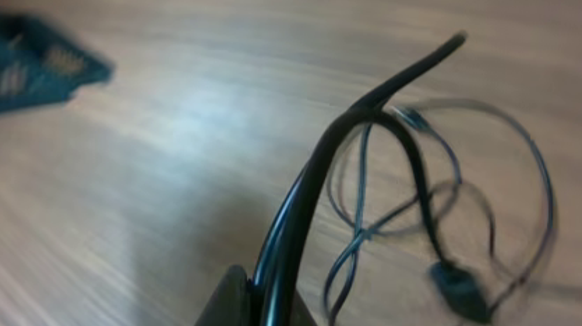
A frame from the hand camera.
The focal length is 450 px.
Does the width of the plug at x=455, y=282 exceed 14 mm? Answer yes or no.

Yes.

